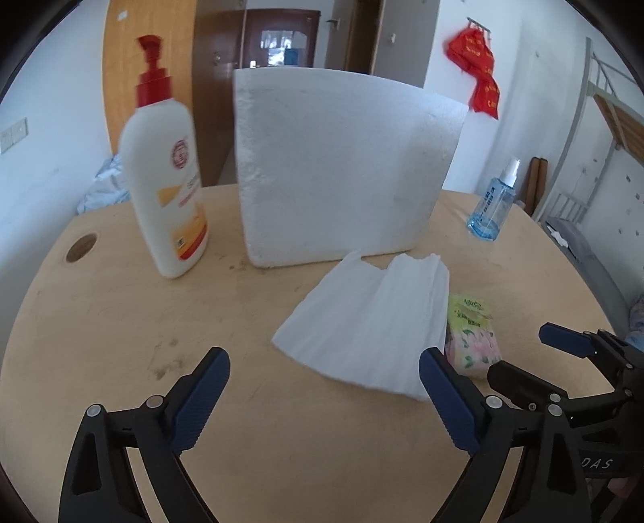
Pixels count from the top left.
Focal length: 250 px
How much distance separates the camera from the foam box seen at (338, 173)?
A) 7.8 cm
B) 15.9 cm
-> B
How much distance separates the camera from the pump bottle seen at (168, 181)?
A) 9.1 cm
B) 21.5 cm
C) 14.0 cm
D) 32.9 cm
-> C
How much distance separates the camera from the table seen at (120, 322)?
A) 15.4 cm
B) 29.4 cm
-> A
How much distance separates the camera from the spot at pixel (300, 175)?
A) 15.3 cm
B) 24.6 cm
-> A
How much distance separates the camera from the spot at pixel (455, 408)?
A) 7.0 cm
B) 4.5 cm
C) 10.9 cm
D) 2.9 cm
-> A
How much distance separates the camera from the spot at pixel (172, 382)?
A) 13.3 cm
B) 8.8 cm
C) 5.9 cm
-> A
